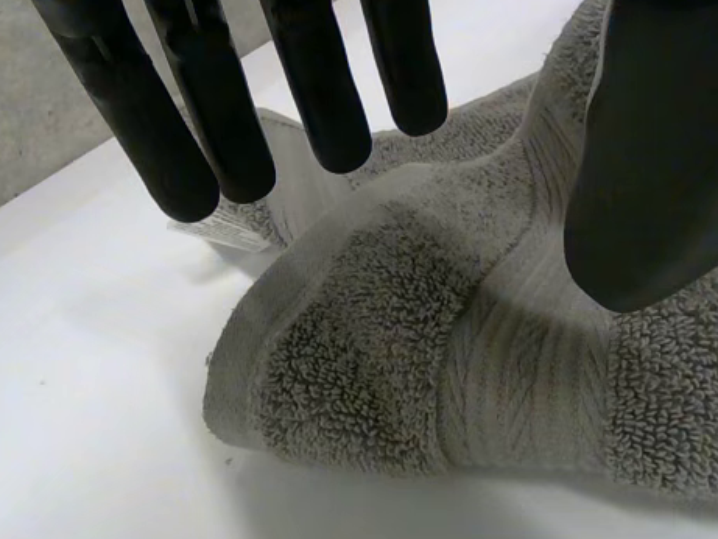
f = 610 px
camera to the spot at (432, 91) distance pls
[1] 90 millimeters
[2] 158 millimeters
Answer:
[2]
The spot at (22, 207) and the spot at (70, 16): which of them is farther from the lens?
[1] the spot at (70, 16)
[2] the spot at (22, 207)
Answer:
[2]
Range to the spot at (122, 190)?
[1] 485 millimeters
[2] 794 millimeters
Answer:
[1]
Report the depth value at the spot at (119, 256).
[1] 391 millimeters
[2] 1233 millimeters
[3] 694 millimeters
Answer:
[1]
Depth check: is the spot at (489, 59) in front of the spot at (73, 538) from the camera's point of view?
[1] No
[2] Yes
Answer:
[1]
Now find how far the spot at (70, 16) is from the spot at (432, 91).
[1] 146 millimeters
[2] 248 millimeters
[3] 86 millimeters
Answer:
[3]
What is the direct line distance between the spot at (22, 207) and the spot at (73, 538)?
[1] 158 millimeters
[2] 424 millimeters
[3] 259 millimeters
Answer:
[2]
